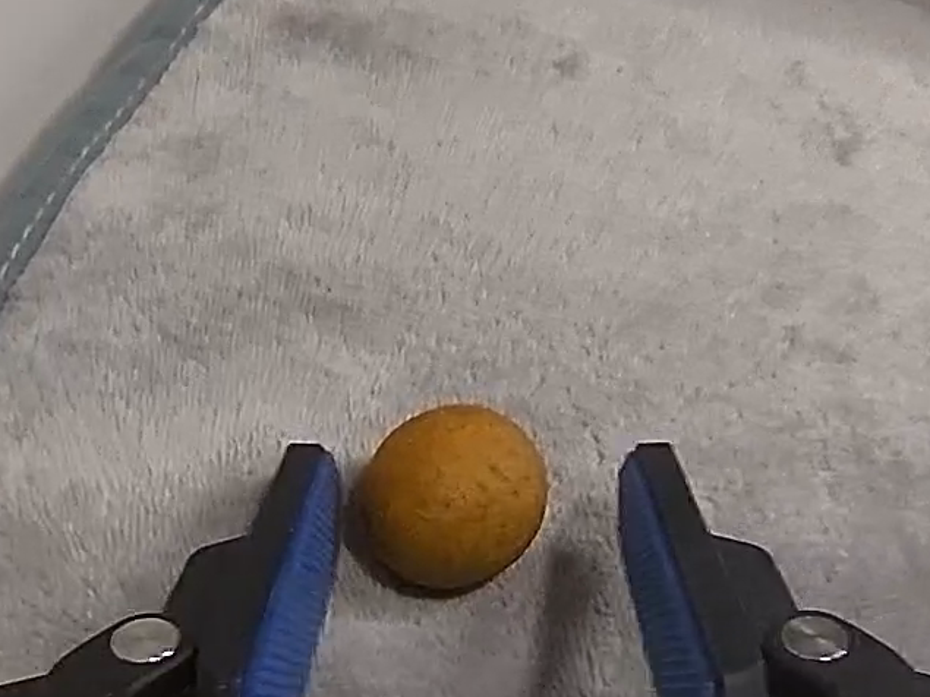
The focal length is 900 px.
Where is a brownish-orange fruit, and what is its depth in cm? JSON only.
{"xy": [451, 495], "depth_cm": 11.3}
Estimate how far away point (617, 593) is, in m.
0.123
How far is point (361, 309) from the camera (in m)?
0.148
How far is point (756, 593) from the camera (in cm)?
8.5
